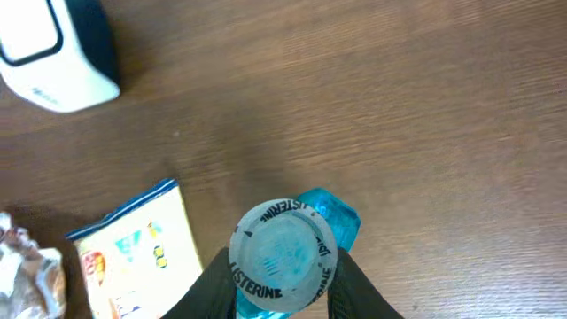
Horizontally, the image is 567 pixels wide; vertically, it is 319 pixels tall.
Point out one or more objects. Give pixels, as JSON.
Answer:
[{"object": "clear round cap", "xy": [283, 254]}]

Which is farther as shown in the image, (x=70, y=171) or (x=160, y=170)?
(x=70, y=171)

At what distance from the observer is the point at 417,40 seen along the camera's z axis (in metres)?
0.257

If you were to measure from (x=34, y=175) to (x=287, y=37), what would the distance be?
0.327m

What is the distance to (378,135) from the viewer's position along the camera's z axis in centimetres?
25.2

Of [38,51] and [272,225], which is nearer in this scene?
[272,225]

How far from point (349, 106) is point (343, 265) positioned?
0.203 m

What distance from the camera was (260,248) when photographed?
8.2 centimetres

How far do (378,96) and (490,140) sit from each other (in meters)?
0.096

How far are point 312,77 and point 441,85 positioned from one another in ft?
0.371

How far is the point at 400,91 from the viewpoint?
253 millimetres

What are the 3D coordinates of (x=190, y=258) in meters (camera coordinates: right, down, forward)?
(-0.077, 0.084, 0.242)

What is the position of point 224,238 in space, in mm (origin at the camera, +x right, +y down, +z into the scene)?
(-53, 75, 268)

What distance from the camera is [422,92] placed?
25.0 cm

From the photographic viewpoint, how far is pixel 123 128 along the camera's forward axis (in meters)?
0.312

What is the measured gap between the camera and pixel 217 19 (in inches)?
12.08

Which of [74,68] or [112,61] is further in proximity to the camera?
[112,61]

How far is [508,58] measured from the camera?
239mm
